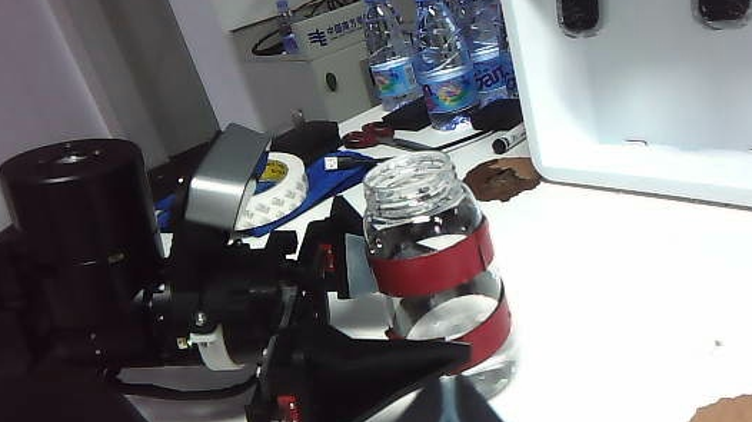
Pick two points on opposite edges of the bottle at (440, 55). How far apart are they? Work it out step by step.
Actual size: about 6.1 cm
Edges: (415, 63), (466, 47)
Size in pixels = sqrt((466 - 415)^2 + (63 - 47)^2) = 53 px
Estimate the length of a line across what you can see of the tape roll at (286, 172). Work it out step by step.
Actual size: about 7.7 cm
Edges: (263, 225), (296, 157)
Size in pixels = sqrt((296 - 263)^2 + (225 - 157)^2) = 76 px
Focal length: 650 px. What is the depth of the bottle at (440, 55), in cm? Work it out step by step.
Depth = focal length * actual size / size in pixels = 650 * 6.1 / 53 = 74.8 cm
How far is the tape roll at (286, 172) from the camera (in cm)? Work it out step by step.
Depth = focal length * actual size / size in pixels = 650 * 7.7 / 76 = 65.9 cm
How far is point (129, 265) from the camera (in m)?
0.31
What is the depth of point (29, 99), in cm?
367.5
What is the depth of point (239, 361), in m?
0.32
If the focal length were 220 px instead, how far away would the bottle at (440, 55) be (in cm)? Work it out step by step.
Depth = focal length * actual size / size in pixels = 220 * 6.1 / 53 = 25.3 cm
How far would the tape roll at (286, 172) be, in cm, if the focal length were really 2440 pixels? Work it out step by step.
Depth = focal length * actual size / size in pixels = 2440 * 7.7 / 76 = 247.2 cm
